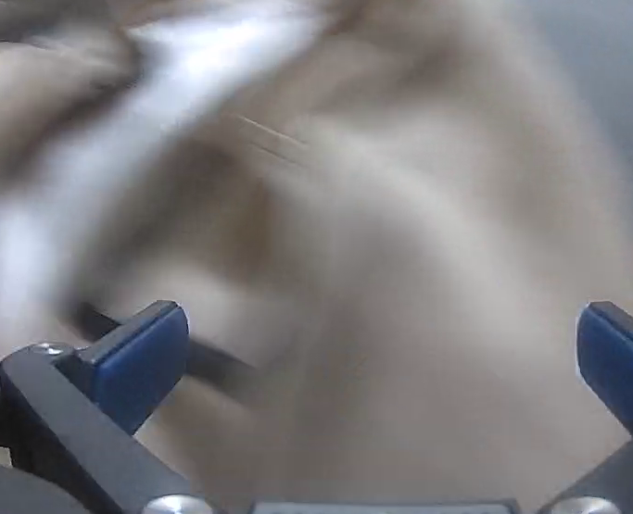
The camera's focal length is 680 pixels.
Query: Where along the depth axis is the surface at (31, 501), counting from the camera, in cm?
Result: 6.1
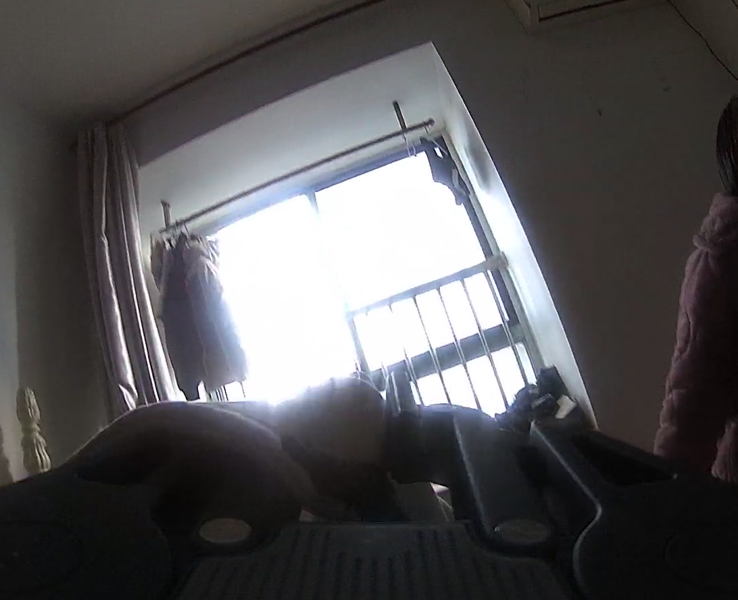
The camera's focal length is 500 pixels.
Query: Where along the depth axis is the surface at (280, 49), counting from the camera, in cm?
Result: 208.4
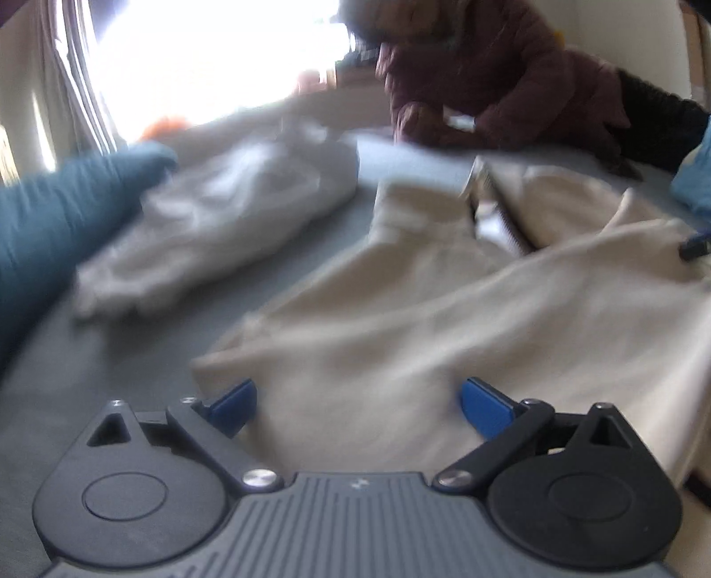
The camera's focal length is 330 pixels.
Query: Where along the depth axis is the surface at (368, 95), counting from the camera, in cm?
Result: 127.9
